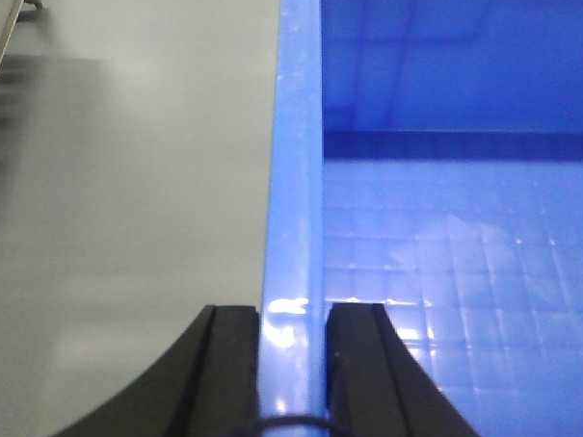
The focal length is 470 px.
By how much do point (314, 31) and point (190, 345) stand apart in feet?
0.421

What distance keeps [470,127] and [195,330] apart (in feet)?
0.909

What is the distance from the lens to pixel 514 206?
0.325 m

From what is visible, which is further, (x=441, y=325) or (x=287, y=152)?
(x=441, y=325)

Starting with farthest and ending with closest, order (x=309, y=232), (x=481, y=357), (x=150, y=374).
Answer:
(x=481, y=357)
(x=309, y=232)
(x=150, y=374)

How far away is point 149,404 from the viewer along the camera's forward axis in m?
0.076

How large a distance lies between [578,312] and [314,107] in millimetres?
245

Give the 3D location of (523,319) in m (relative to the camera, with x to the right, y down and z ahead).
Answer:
(0.135, 0.059, 0.285)

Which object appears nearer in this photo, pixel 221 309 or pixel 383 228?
pixel 221 309

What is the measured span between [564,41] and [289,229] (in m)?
0.265

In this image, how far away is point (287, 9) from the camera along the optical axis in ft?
0.607

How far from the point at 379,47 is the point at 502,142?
0.110 meters

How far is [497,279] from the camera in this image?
30.2 centimetres

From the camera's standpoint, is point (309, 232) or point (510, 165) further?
point (510, 165)

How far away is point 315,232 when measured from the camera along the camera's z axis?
121 millimetres

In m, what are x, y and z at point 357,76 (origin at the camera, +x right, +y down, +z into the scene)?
(0.044, -0.095, 0.315)

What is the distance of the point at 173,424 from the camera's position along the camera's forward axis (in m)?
0.072

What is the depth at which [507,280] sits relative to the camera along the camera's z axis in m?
0.301

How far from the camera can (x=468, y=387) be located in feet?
0.856

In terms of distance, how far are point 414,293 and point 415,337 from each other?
0.031 metres

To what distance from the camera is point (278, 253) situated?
0.109 m

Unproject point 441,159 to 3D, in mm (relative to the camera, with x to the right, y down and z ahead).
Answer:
(105, -41, 333)

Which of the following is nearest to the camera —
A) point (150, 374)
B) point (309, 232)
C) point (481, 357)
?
point (150, 374)
